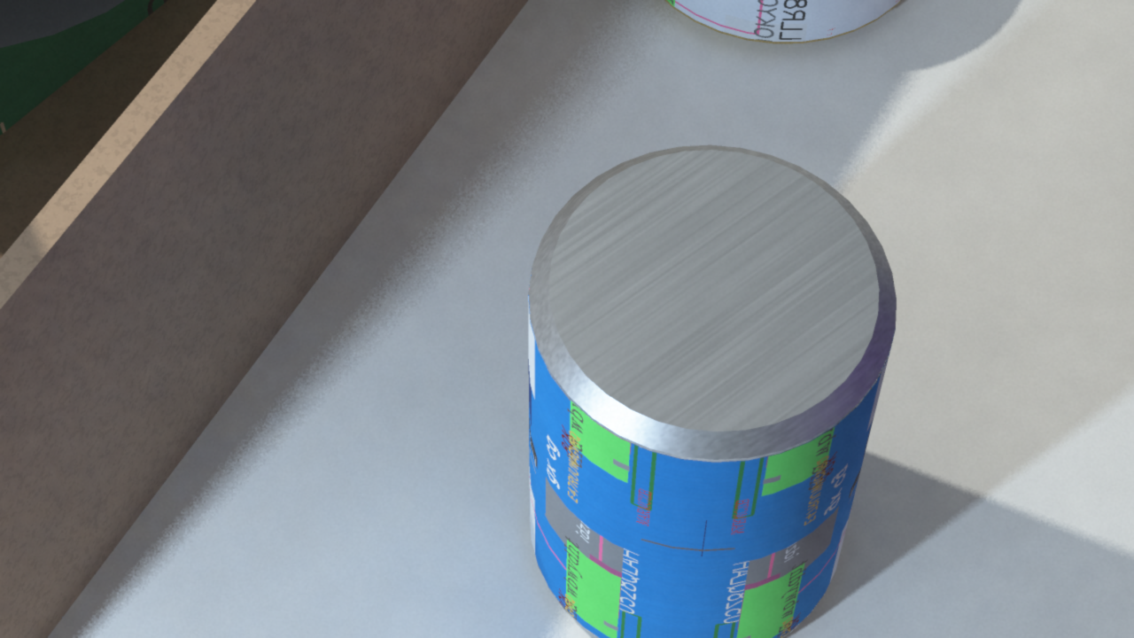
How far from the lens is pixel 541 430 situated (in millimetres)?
510

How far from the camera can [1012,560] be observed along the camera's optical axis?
578mm

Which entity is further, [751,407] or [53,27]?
[53,27]

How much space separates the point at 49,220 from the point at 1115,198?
0.940 ft

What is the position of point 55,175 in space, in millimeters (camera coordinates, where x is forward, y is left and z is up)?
(628, 132, 37)

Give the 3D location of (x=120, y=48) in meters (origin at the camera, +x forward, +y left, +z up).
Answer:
(0.649, 0.119, 0.072)

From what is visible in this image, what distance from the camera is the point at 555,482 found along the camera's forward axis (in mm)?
518

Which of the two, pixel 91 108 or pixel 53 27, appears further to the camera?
pixel 91 108

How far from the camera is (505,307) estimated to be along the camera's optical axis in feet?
2.010

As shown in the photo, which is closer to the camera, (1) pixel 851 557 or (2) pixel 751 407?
(2) pixel 751 407

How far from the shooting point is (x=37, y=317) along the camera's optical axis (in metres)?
0.487

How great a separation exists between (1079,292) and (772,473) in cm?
16.7

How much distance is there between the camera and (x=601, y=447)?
0.483 m

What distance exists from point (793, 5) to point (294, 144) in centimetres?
14.8

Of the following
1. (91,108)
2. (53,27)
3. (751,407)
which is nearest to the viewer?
(751,407)

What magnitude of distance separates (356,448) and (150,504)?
51mm

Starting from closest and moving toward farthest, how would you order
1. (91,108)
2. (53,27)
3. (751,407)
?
1. (751,407)
2. (53,27)
3. (91,108)

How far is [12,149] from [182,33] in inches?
2.20

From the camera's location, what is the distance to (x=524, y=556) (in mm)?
577

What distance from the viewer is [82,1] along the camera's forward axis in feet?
1.898

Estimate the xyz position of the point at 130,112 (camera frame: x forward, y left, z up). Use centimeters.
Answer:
(49.5, 8.9, 4.2)

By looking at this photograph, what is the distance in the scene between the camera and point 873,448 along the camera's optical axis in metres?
0.593

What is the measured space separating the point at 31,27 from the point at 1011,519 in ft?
0.853
